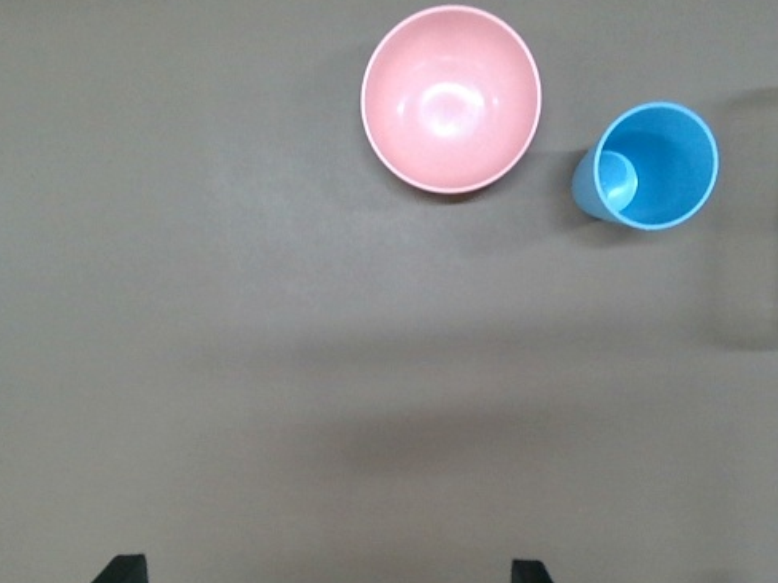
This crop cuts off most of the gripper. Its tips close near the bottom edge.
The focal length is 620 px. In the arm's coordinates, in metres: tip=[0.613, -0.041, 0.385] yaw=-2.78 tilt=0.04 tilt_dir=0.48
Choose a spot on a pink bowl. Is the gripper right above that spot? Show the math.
Pink bowl: pixel (451, 89)
Going straight down, the gripper lands at: (378, 362)
Error right in the picture ≈ 0.064 m
Error up in the picture ≈ 0.225 m
Picture right, in the arm's axes = (cos(yaw), sin(yaw)) = (cos(-2.78), sin(-2.78)) = (-0.935, -0.354)
Picture up, in the arm's axes = (-sin(yaw), cos(yaw)) = (0.354, -0.935)
Move = error right × picture right + error up × picture up = 0.064 × (-0.935, -0.354) + 0.225 × (0.354, -0.935) = (0.020, -0.233) m
Target = tip + move = (0.613, -0.041) + (0.020, -0.233) = (0.633, -0.274) m
Distance to move = √(0.020² + (-0.233)²) = 0.234 m
Lined up (within 0.02 m)? 0.234 ≥ 0.02, so no
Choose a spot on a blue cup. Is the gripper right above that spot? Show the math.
Blue cup: pixel (649, 174)
Going straight down, the gripper lands at: (378, 362)
Error right in the picture ≈ 0.221 m
Error up in the picture ≈ 0.155 m
Picture right, in the arm's axes = (cos(yaw), sin(yaw)) = (cos(-2.78), sin(-2.78)) = (-0.935, -0.354)
Picture up, in the arm's axes = (-sin(yaw), cos(yaw)) = (0.354, -0.935)
Move = error right × picture right + error up × picture up = 0.221 × (-0.935, -0.354) + 0.155 × (0.354, -0.935) = (-0.152, -0.223) m
Target = tip + move = (0.613, -0.041) + (-0.152, -0.223) = (0.461, -0.264) m
Distance to move = √((-0.152)² + (-0.223)²) = 0.270 m
Lined up (within 0.02 m)? 0.270 ≥ 0.02, so no
